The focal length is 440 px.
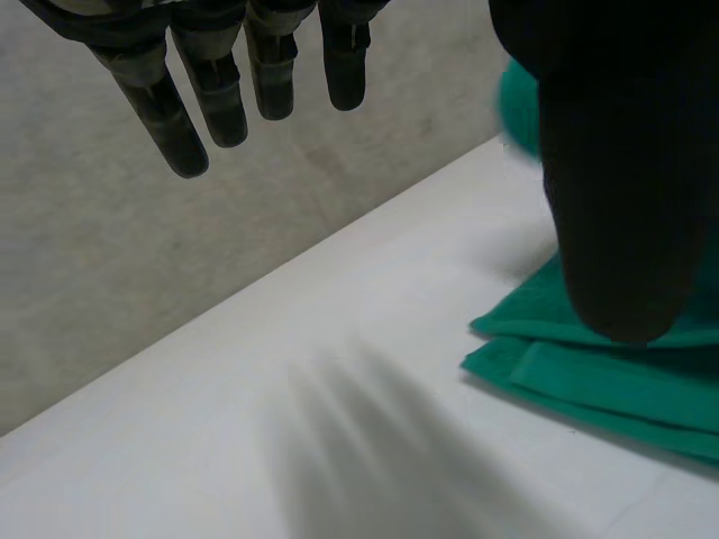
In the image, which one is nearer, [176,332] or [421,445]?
[421,445]

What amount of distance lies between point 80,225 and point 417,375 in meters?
0.47

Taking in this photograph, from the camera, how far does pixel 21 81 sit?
0.50 meters

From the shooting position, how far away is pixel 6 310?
53.6 centimetres

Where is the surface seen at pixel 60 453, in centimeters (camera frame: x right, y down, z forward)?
(-32.0, 19.2, 46.5)

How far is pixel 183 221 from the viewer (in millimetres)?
593

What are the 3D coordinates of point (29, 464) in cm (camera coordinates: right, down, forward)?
(-35.5, 20.6, 47.0)

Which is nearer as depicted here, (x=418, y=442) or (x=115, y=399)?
(x=418, y=442)

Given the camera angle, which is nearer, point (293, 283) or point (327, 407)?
point (327, 407)

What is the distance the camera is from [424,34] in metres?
0.67

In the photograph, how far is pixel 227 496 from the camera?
1.115 ft

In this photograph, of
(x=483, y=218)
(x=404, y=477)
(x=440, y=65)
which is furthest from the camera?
(x=440, y=65)

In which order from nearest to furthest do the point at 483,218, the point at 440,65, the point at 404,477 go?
the point at 404,477
the point at 483,218
the point at 440,65

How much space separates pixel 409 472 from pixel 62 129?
54.3 centimetres

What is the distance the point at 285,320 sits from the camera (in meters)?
0.51

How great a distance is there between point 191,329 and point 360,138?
0.37 metres

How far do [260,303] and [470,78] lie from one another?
0.49 m

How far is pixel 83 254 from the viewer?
55.5cm

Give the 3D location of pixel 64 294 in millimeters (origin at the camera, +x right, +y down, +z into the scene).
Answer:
(-376, 27, 556)

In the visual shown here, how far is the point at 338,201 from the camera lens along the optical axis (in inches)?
26.46

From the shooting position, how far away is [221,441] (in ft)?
1.30

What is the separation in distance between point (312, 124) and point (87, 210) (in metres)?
0.32

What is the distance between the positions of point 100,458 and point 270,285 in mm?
278
